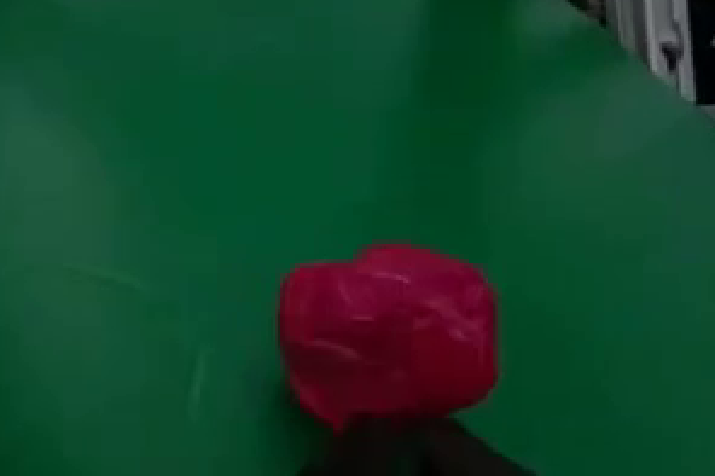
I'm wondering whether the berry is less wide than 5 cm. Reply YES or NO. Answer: YES
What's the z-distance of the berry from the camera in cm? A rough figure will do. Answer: 10 cm
